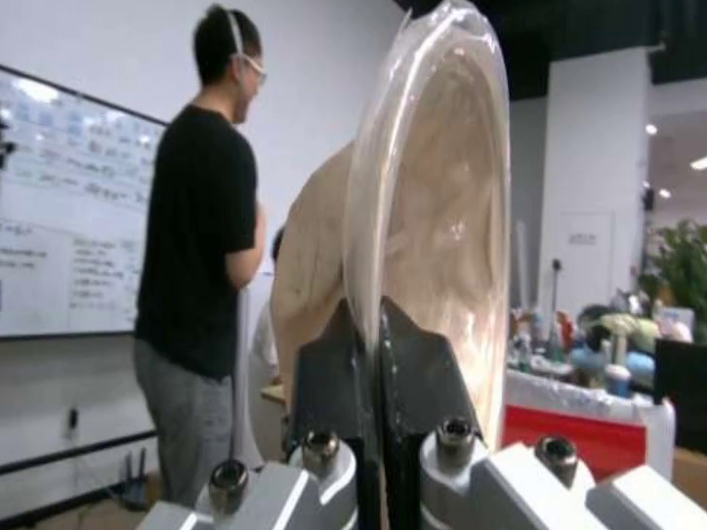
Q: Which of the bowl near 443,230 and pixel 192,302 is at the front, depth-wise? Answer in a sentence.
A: It's the bowl near 443,230.
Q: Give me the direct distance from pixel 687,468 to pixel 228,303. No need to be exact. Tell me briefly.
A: About 1.6 meters, straight-line.
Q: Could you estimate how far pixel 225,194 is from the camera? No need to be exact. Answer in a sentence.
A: The camera is 1.4 meters from pixel 225,194.
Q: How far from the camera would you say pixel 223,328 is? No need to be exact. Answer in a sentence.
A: I'd estimate 1.5 meters.
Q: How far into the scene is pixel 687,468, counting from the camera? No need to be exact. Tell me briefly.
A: 1.7 meters.
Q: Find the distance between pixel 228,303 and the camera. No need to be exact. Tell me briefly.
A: Maybe 1.5 meters.
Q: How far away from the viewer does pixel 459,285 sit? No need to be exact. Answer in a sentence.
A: Its depth is about 0.2 meters.
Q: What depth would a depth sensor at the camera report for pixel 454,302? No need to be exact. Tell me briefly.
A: 0.2 meters, roughly.
